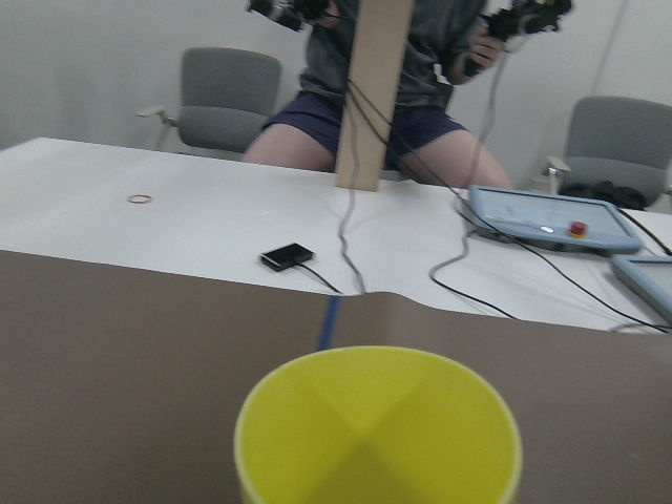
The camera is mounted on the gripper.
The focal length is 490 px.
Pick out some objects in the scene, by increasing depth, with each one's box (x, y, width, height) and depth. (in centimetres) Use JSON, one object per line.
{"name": "small black box", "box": [260, 243, 54, 29], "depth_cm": 69.2}
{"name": "red button", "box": [568, 222, 20, 16], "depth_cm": 79.4}
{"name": "wooden board", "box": [336, 0, 79, 191], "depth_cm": 84.2}

